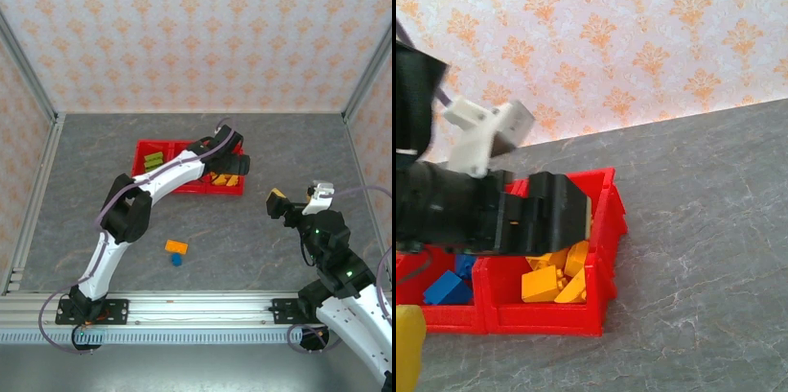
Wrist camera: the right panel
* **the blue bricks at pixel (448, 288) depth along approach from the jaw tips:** 0.262m.
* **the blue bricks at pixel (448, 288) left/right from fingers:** 0.189m to the left.
